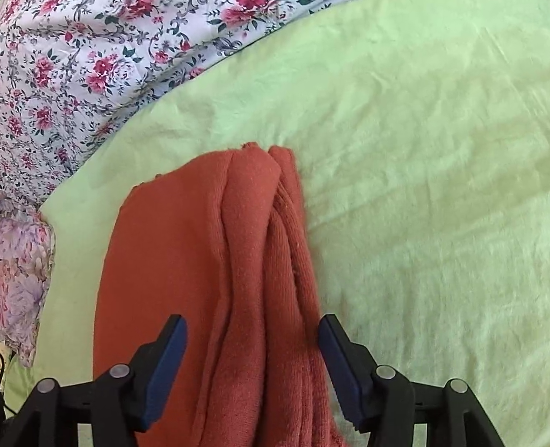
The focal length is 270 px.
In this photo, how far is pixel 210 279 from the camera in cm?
13.5

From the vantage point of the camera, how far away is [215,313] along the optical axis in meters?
0.121

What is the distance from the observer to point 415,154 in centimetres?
14.5

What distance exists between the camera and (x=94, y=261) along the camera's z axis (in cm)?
36.3

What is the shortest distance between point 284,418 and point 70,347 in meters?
0.452

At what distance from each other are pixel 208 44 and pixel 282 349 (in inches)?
10.42

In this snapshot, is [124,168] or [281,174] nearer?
[281,174]

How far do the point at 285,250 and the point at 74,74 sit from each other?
31.5 centimetres

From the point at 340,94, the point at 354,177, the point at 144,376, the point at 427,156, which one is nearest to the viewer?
the point at 144,376

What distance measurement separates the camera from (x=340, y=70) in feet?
0.633

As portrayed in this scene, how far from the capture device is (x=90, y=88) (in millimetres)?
232

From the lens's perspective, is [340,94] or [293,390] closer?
[293,390]

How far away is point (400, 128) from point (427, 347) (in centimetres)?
13.2

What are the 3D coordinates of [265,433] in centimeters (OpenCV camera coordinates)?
(-0.2, 8.9, 8.9)

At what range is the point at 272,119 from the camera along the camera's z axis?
222 millimetres

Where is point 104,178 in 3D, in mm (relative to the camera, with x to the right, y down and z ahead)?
(-268, -78, 360)

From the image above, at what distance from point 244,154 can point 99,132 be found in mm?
282

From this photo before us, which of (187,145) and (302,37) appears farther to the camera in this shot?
(187,145)

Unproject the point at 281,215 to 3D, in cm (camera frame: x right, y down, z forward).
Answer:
(0.4, -0.5, 15.1)

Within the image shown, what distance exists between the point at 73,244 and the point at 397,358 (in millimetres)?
556

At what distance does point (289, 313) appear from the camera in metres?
0.118

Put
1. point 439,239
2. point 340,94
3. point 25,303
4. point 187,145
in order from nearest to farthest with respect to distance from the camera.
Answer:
point 439,239, point 340,94, point 187,145, point 25,303

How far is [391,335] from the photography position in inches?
4.48
